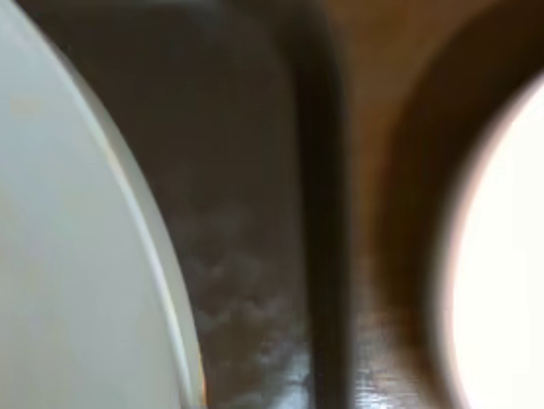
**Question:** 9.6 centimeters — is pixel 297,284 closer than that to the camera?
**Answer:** no

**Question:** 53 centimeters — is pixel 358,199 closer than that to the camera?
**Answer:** yes

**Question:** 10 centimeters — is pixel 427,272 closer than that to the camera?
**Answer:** no

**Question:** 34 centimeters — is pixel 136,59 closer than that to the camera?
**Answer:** yes

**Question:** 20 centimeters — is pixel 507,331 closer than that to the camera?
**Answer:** no

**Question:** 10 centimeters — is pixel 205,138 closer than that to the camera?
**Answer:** no

